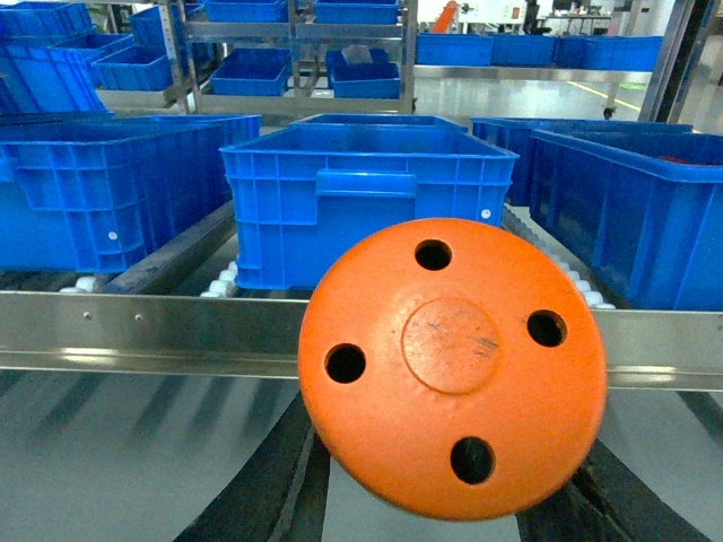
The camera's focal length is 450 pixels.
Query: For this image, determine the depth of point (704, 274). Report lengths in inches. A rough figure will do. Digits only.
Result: 19
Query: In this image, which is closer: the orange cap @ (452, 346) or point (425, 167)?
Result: orange cap @ (452, 346)
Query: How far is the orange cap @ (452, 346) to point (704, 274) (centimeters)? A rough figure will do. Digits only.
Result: 54
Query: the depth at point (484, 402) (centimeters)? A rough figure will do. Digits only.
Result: 6
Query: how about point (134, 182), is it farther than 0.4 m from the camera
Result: yes
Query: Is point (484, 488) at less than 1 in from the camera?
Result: no
